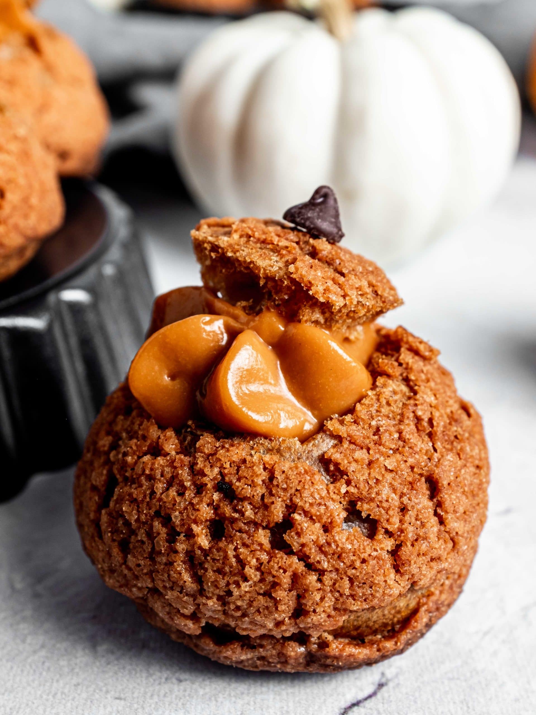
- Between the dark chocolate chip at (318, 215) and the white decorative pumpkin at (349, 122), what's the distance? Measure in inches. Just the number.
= 4.5
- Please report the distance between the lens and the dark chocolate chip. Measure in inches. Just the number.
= 7.2
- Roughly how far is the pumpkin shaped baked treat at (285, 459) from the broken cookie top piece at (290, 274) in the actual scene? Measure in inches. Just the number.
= 1.1
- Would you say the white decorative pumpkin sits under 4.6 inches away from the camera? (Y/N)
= N
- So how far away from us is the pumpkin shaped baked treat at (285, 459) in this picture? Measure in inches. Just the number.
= 6.8
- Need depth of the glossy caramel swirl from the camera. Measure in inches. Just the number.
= 6.7
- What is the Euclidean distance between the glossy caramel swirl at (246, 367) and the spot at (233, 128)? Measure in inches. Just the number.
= 5.9
